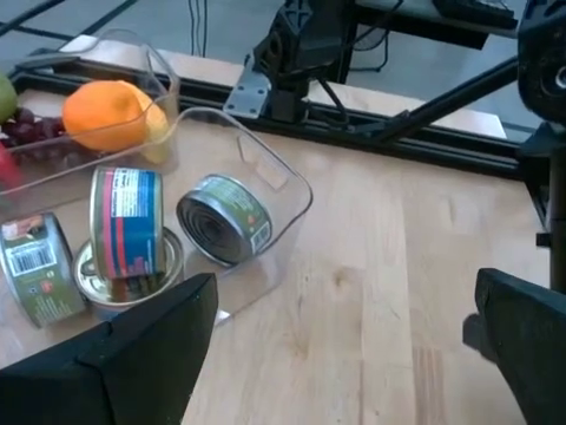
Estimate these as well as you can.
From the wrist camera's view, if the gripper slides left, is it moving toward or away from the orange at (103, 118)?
toward
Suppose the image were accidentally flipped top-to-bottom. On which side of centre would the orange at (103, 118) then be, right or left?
left
